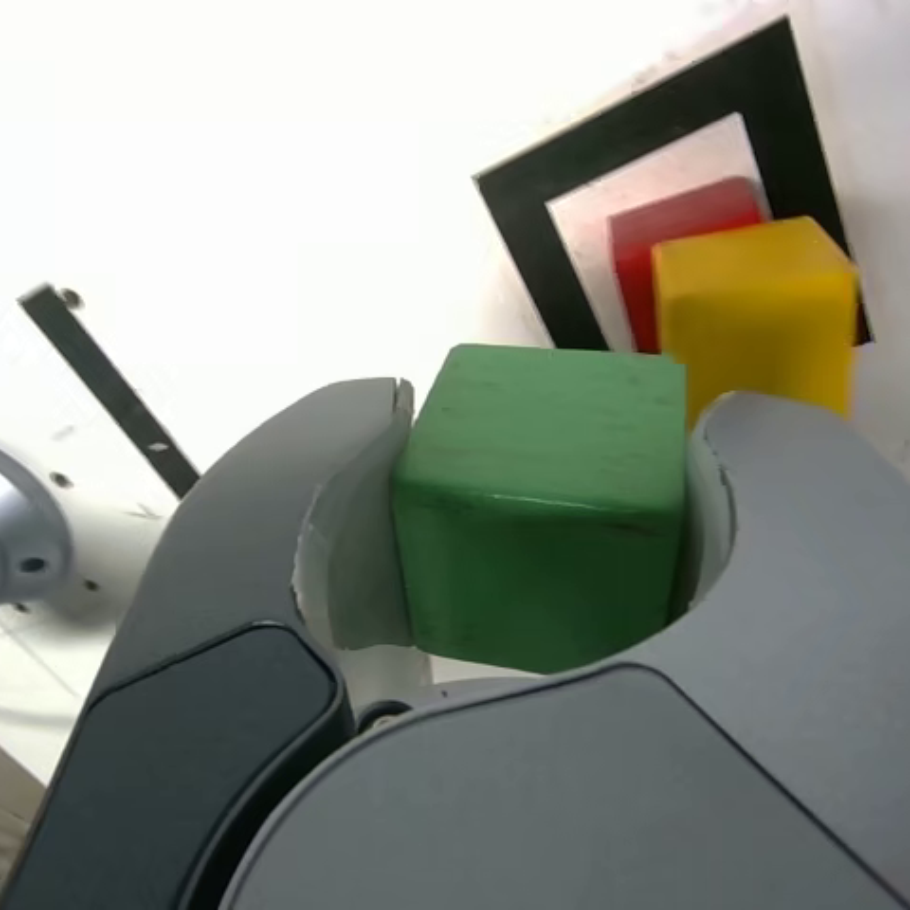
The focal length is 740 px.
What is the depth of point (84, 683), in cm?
45.1
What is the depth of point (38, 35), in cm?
24.3
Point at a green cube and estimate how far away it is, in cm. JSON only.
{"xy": [543, 503], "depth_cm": 9.5}
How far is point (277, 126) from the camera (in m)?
0.245
